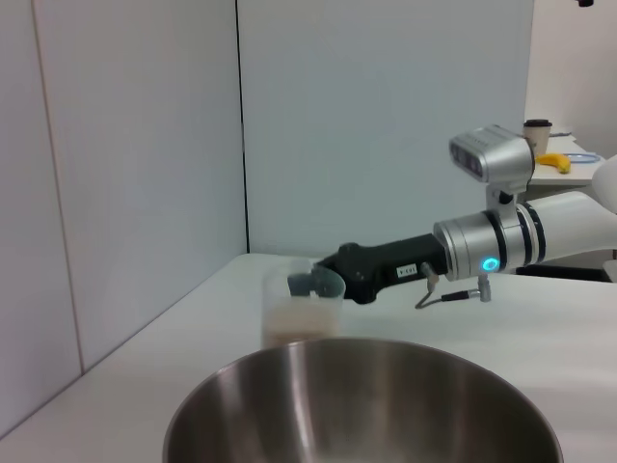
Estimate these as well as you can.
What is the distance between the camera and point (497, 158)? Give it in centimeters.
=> 48.4
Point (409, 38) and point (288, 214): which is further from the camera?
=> point (288, 214)
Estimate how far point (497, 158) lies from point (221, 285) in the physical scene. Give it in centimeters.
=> 43.9
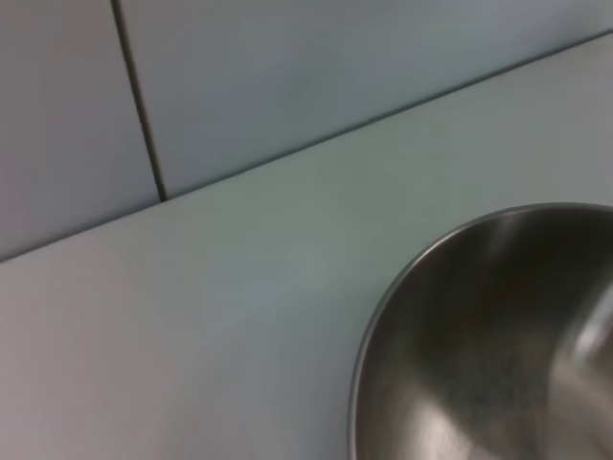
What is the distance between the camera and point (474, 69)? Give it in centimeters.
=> 41.8
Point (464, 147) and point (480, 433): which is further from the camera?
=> point (464, 147)
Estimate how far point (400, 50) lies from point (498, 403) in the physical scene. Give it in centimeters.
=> 22.0
